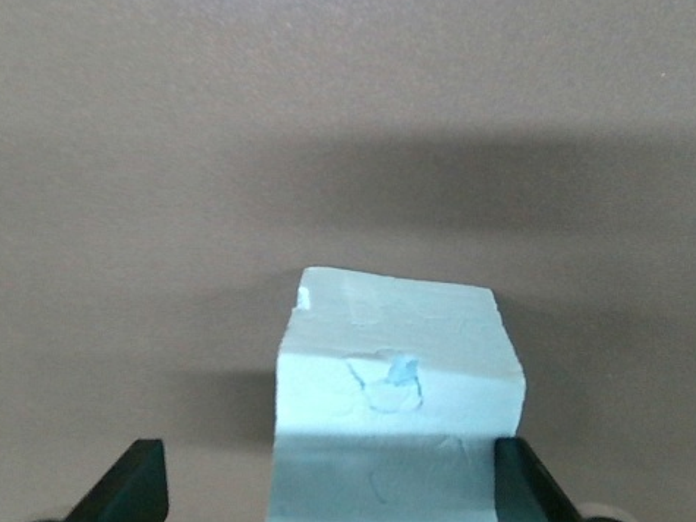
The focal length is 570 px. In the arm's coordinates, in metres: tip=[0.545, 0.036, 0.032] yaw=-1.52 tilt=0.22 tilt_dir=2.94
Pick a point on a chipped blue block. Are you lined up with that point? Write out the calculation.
Chipped blue block: pixel (402, 379)
Going straight down, the gripper lands at: (333, 474)
Error right in the picture ≈ 0.020 m
Error up in the picture ≈ 0.039 m
Picture right, in the arm's axes = (cos(yaw), sin(yaw)) = (cos(-1.52), sin(-1.52)) = (0.051, -0.999)
Picture up, in the arm's axes = (-sin(yaw), cos(yaw)) = (0.999, 0.051)
Move = error right * picture right + error up * picture up = 0.020 * (0.051, -0.999) + 0.039 * (0.999, 0.051) = (0.040, -0.018) m
Goal = tip + move = (0.545, 0.036) + (0.040, -0.018) = (0.585, 0.018) m
Distance to move = sqrt(0.040^2 + (-0.018)^2) = 0.044 m
Lined up (within 0.02 m)? 0.044 >= 0.02, so no
